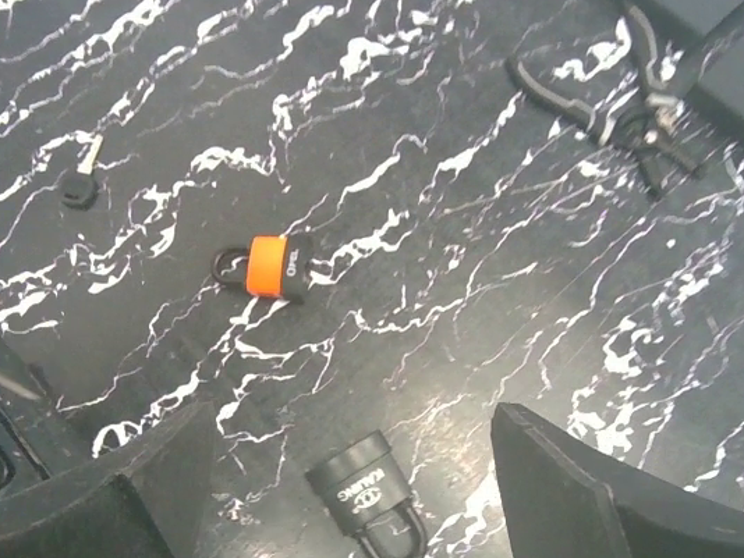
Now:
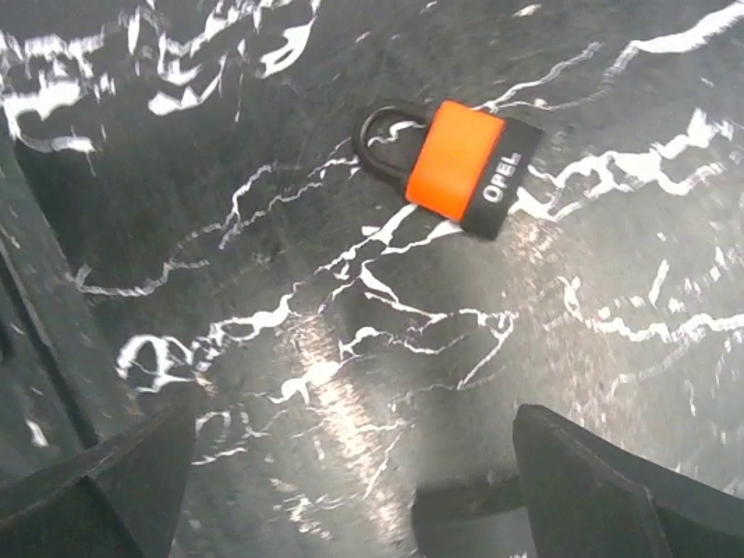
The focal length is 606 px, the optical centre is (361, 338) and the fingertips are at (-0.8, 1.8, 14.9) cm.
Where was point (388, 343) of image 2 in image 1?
[263, 380]
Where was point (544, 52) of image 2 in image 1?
[301, 205]
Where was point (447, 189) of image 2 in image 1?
[268, 280]
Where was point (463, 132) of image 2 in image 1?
[267, 249]
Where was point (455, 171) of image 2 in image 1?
[269, 269]
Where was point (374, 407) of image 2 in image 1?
[265, 422]
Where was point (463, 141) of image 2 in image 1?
[268, 253]
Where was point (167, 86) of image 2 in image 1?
[98, 277]
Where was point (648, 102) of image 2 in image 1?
[363, 212]
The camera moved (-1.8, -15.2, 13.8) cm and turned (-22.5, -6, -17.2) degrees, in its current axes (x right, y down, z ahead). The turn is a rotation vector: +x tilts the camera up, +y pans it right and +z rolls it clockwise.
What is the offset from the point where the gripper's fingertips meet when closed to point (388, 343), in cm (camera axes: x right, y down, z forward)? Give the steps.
Same point in image 1: (263, 380)
Lens distortion: small
With the camera's turn undone = (263, 380) rotated by (22.5, 6, 17.2) degrees = (352, 116)
Disparity in y = 116 − 343 = -227 px
Pixels from centre = 116 − 338 = -222 px
Depth = (focal length × move down − pixels from centre × move ahead) / disparity = (606 × (-15.2) − (-222) × 13.8) / (-227) = (-9211.2 − (-3063.6)) / (-227) = -6147.6 / (-227) = 27.1 cm
Right of the camera = (x − centre x) × depth / focal length = (388 − 361) × 27.1 / 606 = 1.2 cm
Down from the camera = (y − centre y) × depth / focal length = (343 − 338) × 27.1 / 606 = 0.2 cm
Offset = (right, down, depth) − fingertips = (1.2, 0.2, 27.1) − (-0.8, 1.8, 14.9) = (2.0, -1.6, 12.2) cm
Is that point where the fingertips would close? no
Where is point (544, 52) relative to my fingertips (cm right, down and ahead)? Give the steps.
Same point in image 1: (301, 205)
Lens distortion: small
With the camera's turn undone = (301, 205) rotated by (22.5, 6, 17.2) degrees = (450, -85)
Disparity in y = -85 − 52 = -137 px
Pixels from centre = -85 − 338 = -423 px
Depth = (focal length × move down − pixels from centre × move ahead) / disparity = (606 × (-15.2) − (-423) × 13.8) / (-137) = (-9211.2 − (-5837.4)) / (-137) = -3373.8 / (-137) = 24.6 cm
Right of the camera ≈ 7.5 cm
Down from the camera ≈ -11.8 cm
Offset = (right, down, depth) − fingertips = (7.5, -11.8, 24.6) − (-0.8, 1.8, 14.9) = (8.3, -13.6, 9.7) cm
Is that point where the fingertips would close? no
